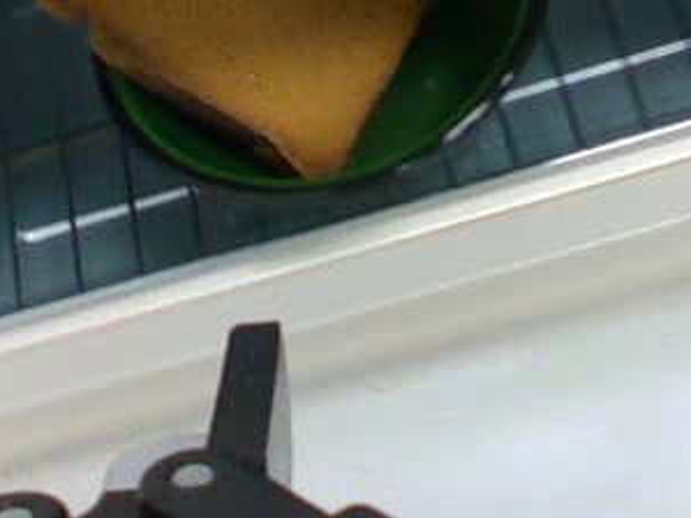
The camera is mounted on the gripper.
<question>how far away is the spot at pixel (604, 213) from the camera in this shot
Answer in centimeters.</question>
<answer>50.0</answer>
<question>Does the spot at pixel (595, 306) sit beyond the 100cm mark from the camera? Reply YES or NO.</question>
<answer>NO</answer>
<question>What's the distance from my viewpoint to the spot at pixel (451, 292), in centimeters?</question>
<answer>50.7</answer>
<question>distance from camera to the spot at pixel (634, 220), in centimeters?</question>
<answer>49.8</answer>
<question>Give me the depth of the spot at pixel (444, 47). Answer in centimeters.</question>
<answer>52.1</answer>
